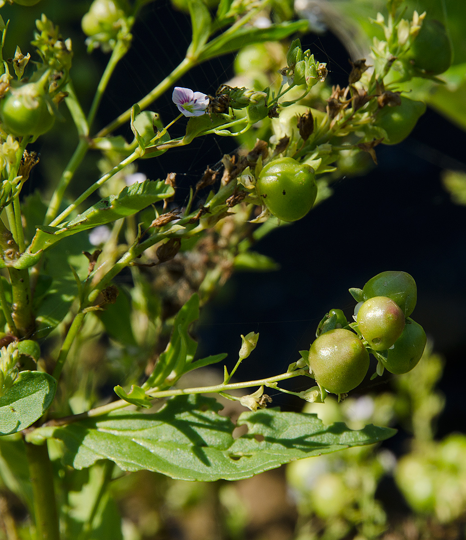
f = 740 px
What is the direct line distance between the green stem @ (177, 391) and the small pink flower @ (190, 101)?
A) 0.028 m B) 0.039 m C) 0.020 m D) 0.014 m

B

Find the distance between the cluster of green berry @ (369, 335) and the broad green leaf @ (201, 440).
A) 0.018 m B) 0.033 m

B

Give the depth of the cluster of green berry relative to the camera.
A) 0.052 m B) 0.091 m

B

the broad green leaf @ (201, 440) further from lens than the spot at pixel (212, 251)
A) No B) Yes

A

Distance of the spot at pixel (36, 398) relative to the green unripe fruit @ (338, 361)?
A) 0.061 m B) 0.041 m

B

What's the z-distance of the green unripe fruit @ (338, 361) from the camera?
A) 0.043 m B) 0.090 m

B

quick check: the spot at pixel (36, 398) or the spot at pixel (17, 455) closer to cam?
A) the spot at pixel (36, 398) B) the spot at pixel (17, 455)

A

Depth estimate for the green stem @ (177, 391), please.
A) 0.061 m B) 0.102 m

B

